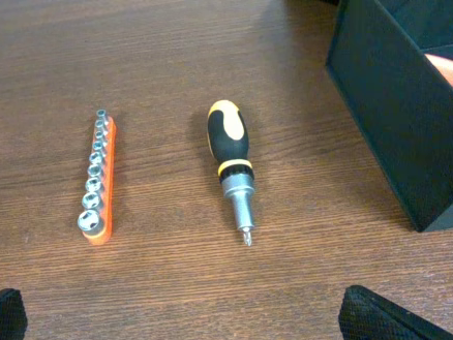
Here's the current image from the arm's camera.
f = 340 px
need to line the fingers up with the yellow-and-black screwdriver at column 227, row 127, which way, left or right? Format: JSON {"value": "right"}
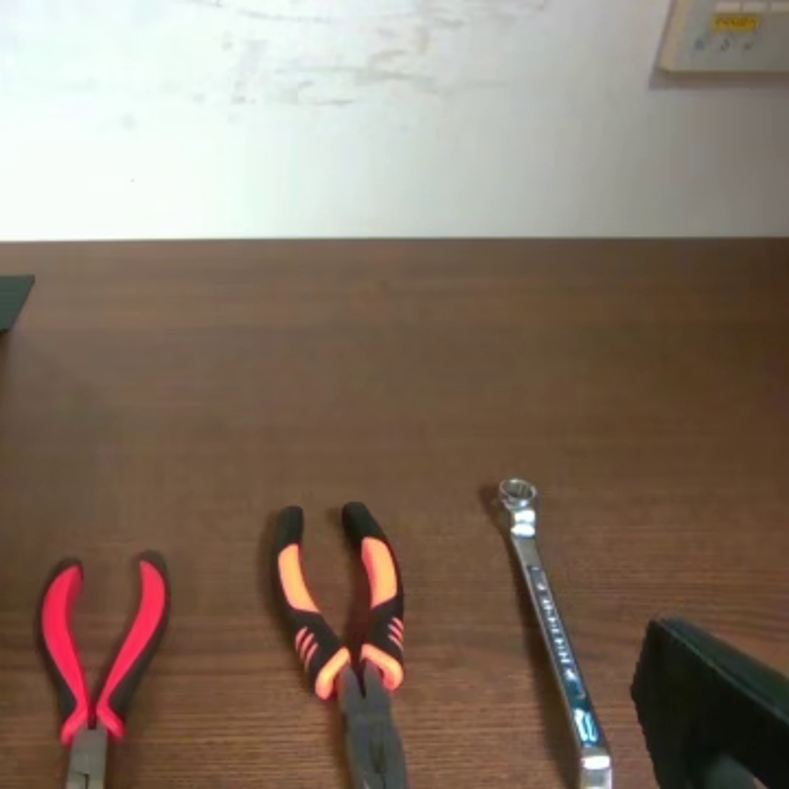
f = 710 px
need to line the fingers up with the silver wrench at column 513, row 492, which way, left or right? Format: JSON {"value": "right"}
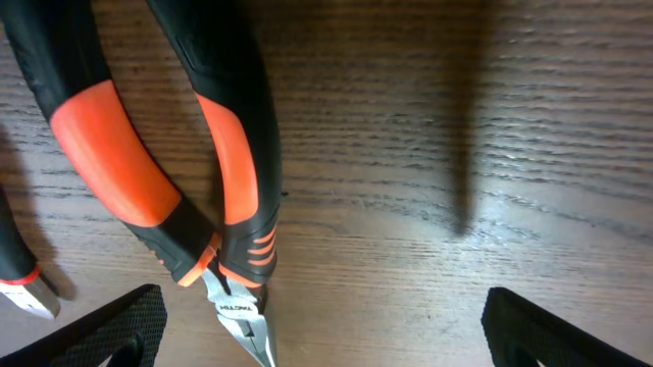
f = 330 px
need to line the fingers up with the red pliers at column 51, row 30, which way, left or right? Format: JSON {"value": "left"}
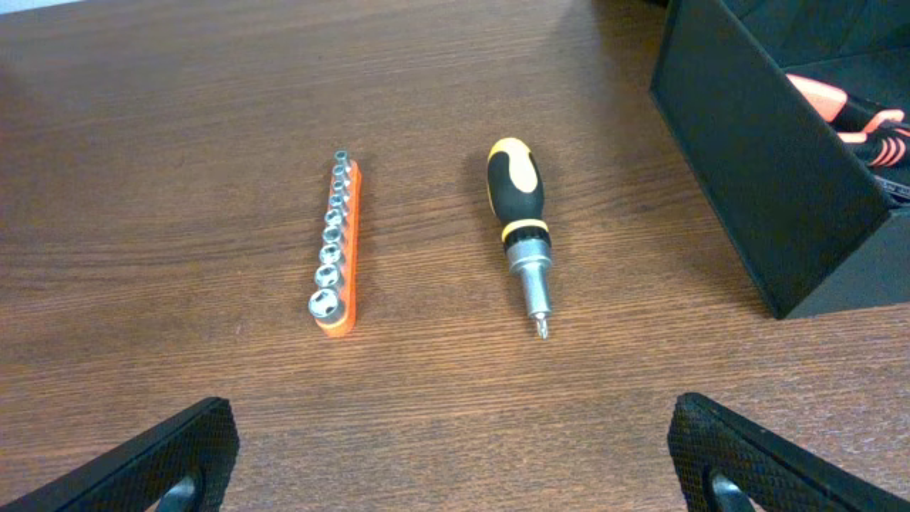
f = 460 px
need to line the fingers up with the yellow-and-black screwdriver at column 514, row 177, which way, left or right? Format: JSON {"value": "right"}
